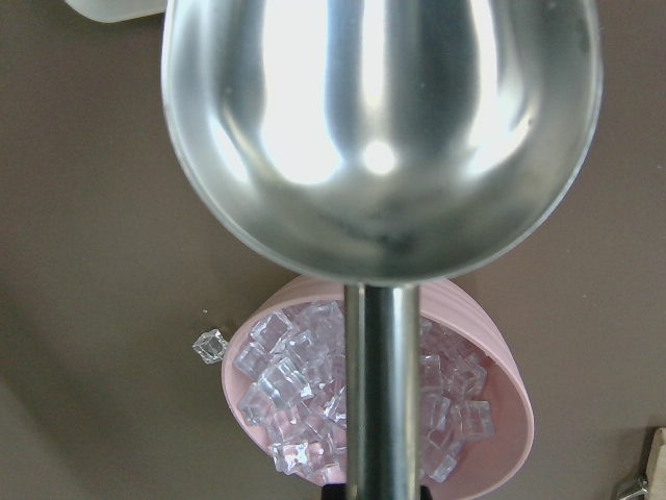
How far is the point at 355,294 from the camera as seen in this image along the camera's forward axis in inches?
4.25

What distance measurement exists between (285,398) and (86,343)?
0.918ft

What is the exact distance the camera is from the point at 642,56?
0.246 metres

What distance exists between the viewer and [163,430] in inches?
22.03

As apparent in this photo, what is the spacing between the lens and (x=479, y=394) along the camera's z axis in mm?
348

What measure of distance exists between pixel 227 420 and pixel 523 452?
1.072 ft

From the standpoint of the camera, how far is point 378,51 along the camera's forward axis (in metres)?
0.123

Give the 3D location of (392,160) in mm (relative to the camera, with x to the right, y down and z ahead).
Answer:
(15, -23, 125)

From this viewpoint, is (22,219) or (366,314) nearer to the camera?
(366,314)

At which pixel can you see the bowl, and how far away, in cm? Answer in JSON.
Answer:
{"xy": [500, 417], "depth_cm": 33.1}

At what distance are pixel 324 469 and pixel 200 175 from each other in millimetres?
301

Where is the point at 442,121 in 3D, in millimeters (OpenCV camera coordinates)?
(28, -33, 124)

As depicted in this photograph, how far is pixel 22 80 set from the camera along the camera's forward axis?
1.136 feet

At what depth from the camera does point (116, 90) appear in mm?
331

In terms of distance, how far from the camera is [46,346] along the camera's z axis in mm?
524

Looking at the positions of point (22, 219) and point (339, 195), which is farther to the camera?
point (22, 219)

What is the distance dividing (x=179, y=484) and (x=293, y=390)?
390mm

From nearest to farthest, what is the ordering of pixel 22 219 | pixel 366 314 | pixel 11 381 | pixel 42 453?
pixel 366 314 < pixel 22 219 < pixel 11 381 < pixel 42 453
